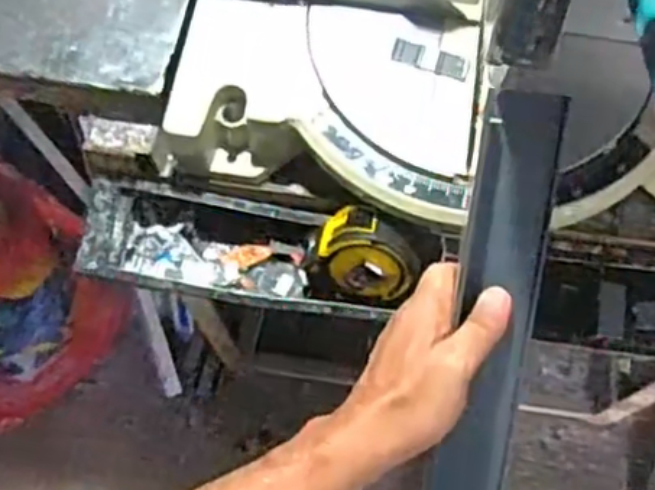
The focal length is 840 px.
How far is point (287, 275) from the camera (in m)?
0.662
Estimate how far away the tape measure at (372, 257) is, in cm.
64.8
